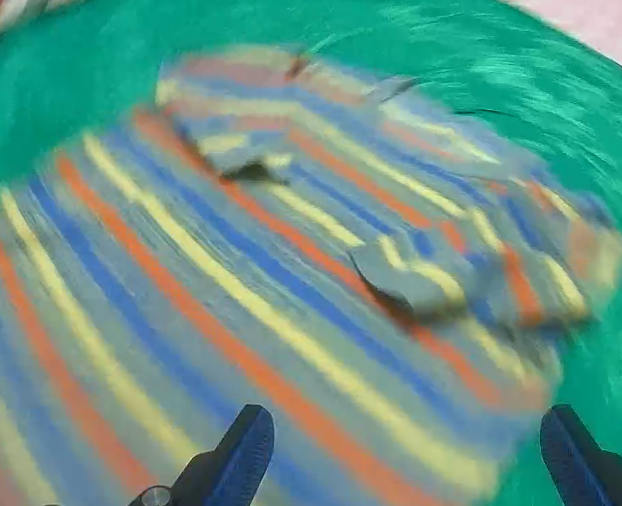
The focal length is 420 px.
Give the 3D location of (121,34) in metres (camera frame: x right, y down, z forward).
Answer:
(-0.273, -0.297, 0.480)

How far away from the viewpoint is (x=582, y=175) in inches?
13.71

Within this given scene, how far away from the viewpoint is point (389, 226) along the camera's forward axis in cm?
27.3

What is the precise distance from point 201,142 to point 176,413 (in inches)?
7.47

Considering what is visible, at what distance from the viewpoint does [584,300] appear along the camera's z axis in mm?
244

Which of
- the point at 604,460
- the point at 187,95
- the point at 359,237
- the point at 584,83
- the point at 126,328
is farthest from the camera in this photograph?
the point at 584,83

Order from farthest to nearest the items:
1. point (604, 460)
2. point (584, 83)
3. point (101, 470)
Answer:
point (584, 83) > point (101, 470) > point (604, 460)

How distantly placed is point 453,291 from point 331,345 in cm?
7.7

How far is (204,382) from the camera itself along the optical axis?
19.3 cm

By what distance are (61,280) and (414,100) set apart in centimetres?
34.8

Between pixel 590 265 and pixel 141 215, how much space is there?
32.2cm

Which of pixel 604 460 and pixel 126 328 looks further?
pixel 126 328

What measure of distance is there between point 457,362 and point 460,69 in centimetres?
40.4

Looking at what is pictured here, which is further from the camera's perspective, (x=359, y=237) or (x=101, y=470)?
(x=359, y=237)

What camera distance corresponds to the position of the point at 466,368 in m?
0.209

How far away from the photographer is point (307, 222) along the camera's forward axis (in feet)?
0.871

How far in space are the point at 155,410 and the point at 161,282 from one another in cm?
7.3

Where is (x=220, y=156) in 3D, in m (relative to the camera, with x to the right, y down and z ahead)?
(-0.065, -0.068, 0.289)

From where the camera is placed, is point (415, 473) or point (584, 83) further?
point (584, 83)

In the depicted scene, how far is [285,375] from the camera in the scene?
19.8cm

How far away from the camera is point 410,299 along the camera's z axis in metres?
0.224

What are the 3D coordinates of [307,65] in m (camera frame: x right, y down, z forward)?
(-0.011, -0.202, 0.424)

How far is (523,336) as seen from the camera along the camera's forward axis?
223 mm
